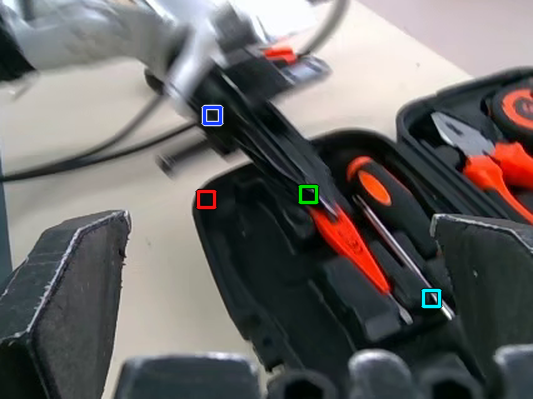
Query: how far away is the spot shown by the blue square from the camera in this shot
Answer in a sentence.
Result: The z-distance from the camera to the spot shown by the blue square is 28.0 cm.
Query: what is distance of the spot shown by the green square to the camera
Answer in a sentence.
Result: The spot shown by the green square has a depth from the camera of 28.7 cm.
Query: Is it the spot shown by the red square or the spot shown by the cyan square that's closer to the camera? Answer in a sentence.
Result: When the spot shown by the red square and the spot shown by the cyan square are compared by distance to the camera, the closer is the spot shown by the cyan square.
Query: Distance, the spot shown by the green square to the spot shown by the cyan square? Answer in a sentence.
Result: A string stretched from the spot shown by the green square to the spot shown by the cyan square would measure 8.7 cm.
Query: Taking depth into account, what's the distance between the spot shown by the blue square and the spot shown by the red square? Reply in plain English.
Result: Straight-line distance, the spot shown by the blue square to the spot shown by the red square: 5.1 cm.
